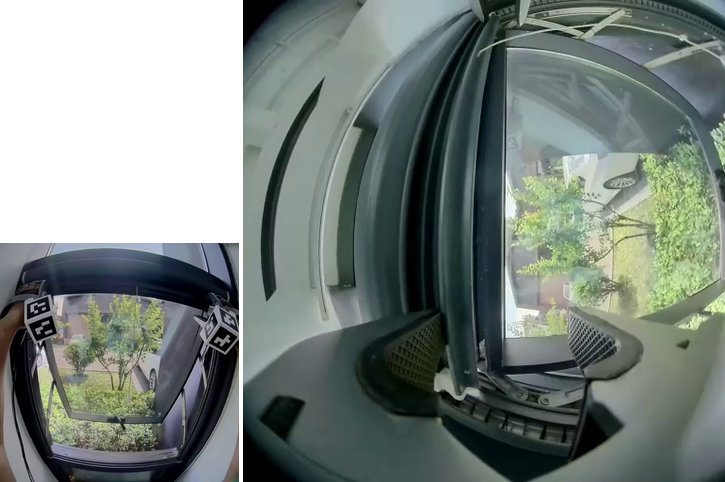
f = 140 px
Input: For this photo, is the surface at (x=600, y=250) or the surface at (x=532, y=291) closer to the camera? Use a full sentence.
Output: Between the surface at (x=600, y=250) and the surface at (x=532, y=291), the lens is nearest to the surface at (x=600, y=250).
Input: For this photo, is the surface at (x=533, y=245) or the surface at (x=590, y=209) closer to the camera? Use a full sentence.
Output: Between the surface at (x=533, y=245) and the surface at (x=590, y=209), the lens is nearest to the surface at (x=590, y=209).
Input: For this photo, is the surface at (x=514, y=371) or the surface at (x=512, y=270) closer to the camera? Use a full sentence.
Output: Between the surface at (x=514, y=371) and the surface at (x=512, y=270), the lens is nearest to the surface at (x=514, y=371).
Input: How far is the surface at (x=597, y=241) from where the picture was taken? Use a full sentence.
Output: The distance between the camera and the surface at (x=597, y=241) comes out to 0.127 m.
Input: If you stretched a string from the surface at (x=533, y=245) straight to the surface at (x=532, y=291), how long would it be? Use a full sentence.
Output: The actual distance between the surface at (x=533, y=245) and the surface at (x=532, y=291) is close to 0.063 m.
